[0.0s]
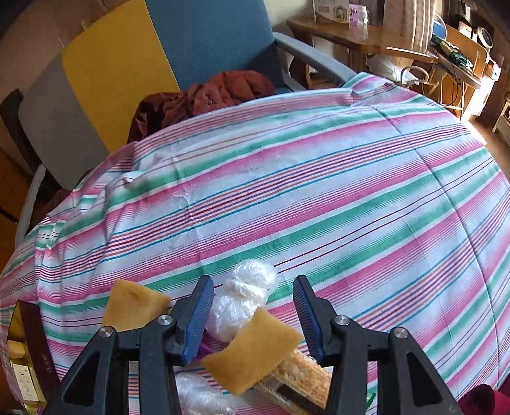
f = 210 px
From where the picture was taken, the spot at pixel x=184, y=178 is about 26.5cm away.
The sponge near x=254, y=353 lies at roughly 10.5cm from the camera.
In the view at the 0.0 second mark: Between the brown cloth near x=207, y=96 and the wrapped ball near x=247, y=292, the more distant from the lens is the brown cloth.
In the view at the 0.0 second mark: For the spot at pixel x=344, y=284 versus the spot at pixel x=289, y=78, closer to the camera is the spot at pixel x=344, y=284.
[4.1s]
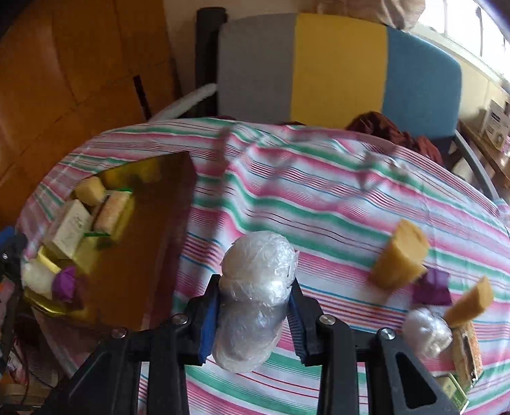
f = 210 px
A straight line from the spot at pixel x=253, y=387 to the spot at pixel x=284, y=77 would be 95.8cm long.
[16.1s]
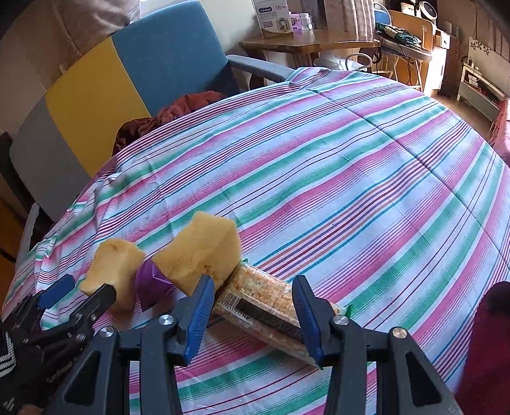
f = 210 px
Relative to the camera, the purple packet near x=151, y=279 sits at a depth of 16.2cm.
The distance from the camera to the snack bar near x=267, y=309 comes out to 14.4cm.
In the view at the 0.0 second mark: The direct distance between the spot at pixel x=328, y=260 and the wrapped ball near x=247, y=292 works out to 8.7cm.
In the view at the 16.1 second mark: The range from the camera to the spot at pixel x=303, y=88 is 37.9cm.
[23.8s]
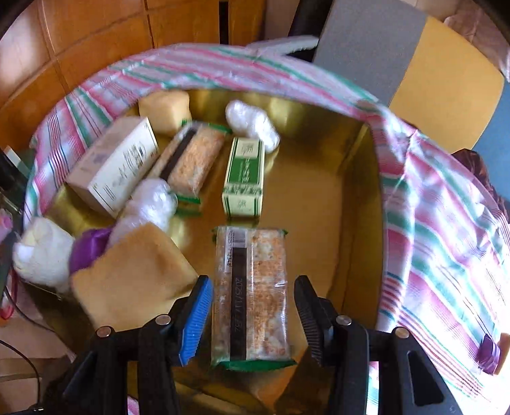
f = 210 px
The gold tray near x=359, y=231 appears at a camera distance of 16.5cm.
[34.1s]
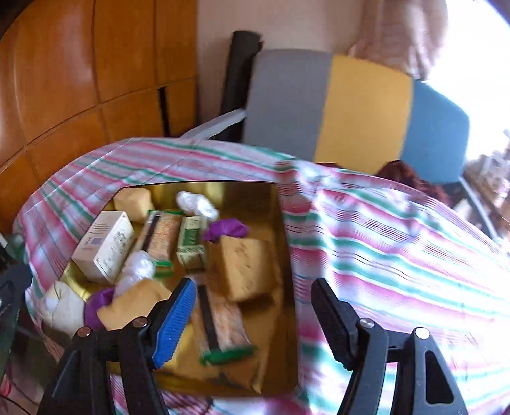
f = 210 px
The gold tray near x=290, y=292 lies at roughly 19.5cm from the camera.
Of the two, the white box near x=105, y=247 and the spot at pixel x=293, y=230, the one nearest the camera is the white box near x=105, y=247.
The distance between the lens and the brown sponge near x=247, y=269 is 20.5cm.
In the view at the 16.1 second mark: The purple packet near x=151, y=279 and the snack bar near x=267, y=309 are 10.6cm apart.
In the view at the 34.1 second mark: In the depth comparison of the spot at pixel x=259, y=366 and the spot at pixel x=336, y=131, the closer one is the spot at pixel x=259, y=366.
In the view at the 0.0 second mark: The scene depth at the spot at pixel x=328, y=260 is 18.9cm.
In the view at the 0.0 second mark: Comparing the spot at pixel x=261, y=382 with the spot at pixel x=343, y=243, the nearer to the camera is the spot at pixel x=261, y=382.
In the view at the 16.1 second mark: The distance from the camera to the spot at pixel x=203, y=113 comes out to 36.4cm.
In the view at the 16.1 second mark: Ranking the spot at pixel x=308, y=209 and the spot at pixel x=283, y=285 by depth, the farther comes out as the spot at pixel x=308, y=209.
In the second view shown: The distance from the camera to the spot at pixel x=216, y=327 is 9.1cm.
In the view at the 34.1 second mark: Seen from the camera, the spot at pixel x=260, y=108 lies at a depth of 92.9cm.
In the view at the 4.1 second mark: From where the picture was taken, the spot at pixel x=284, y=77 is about 75.7cm away.
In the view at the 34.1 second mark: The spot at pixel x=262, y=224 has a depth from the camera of 31.5cm.
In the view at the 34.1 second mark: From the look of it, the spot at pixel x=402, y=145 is 71.4cm from the camera.
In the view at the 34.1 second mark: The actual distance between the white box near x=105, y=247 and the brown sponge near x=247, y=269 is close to 18.1cm.
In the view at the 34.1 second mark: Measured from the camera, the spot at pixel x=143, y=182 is 41.7cm away.
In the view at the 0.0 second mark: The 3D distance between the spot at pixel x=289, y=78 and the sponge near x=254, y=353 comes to 91.0cm.
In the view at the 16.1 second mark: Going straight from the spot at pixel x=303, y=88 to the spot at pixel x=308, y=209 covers 30.8cm.
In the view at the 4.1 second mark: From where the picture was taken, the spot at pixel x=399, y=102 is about 60.3cm away.
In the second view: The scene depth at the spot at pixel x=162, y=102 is 115.1cm.
